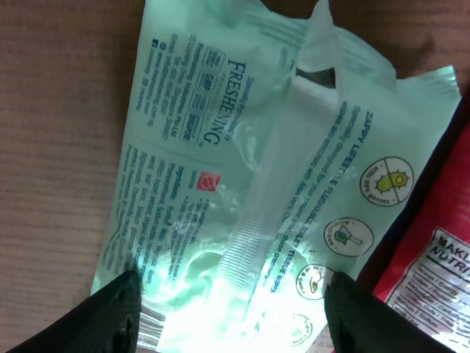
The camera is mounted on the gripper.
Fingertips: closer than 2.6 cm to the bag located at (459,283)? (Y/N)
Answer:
N
